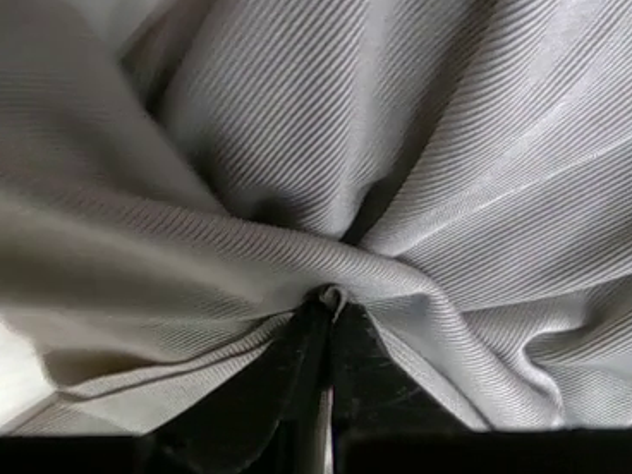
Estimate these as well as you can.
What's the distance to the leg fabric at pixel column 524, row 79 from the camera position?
Looks like 10.5 centimeters.
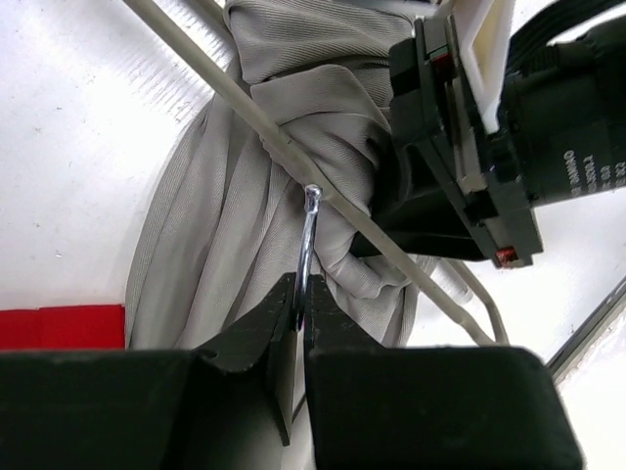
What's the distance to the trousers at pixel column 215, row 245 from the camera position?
Looks like 22.9 centimeters.
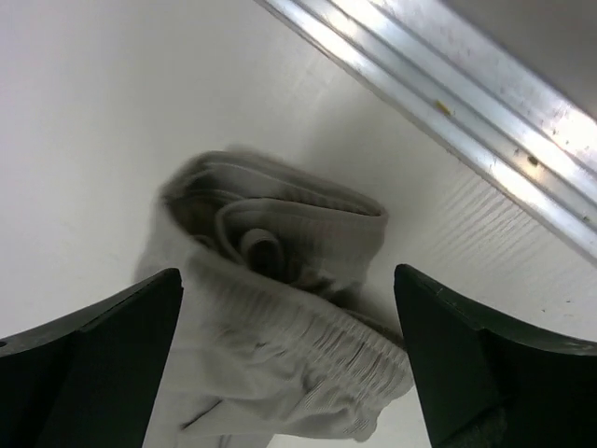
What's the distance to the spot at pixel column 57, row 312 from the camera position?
Looks like 29.3 centimeters.
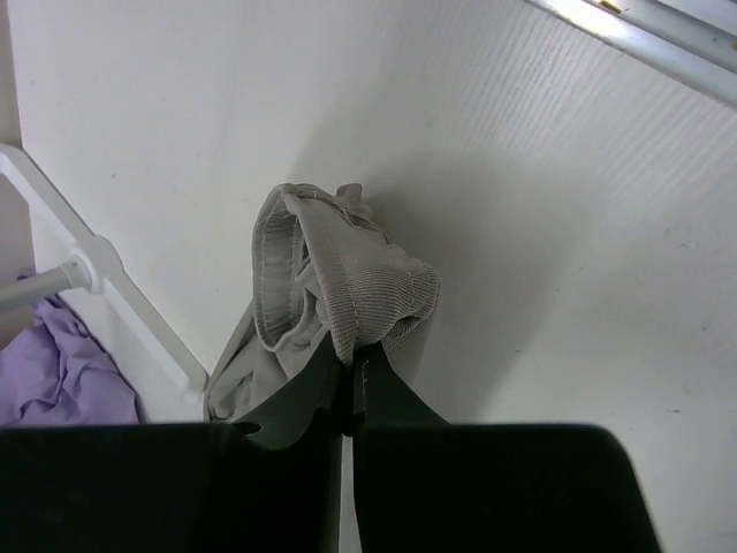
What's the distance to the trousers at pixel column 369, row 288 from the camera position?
Looks like 13.2 centimeters.
